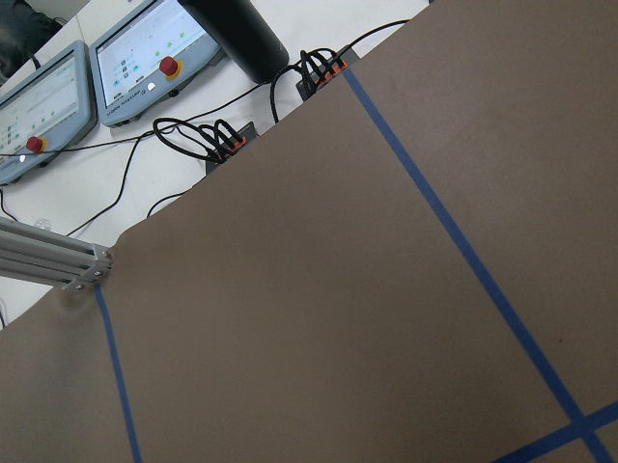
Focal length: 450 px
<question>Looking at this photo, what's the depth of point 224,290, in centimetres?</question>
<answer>roughly 48.8 cm</answer>
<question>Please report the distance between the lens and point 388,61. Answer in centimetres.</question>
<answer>roughly 48.0 cm</answer>
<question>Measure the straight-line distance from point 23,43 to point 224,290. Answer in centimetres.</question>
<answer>roughly 98.5 cm</answer>
